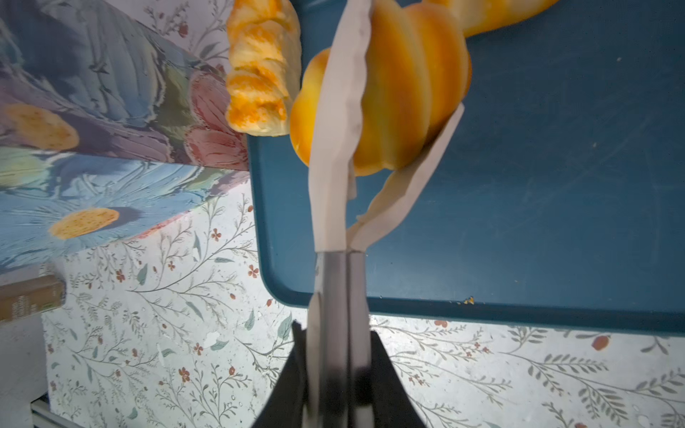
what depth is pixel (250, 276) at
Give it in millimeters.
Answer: 265
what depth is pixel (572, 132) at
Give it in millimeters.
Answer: 159
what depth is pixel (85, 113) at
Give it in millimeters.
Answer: 136
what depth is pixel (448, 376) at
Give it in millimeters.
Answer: 201
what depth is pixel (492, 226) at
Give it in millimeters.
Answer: 178
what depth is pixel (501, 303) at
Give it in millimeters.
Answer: 181
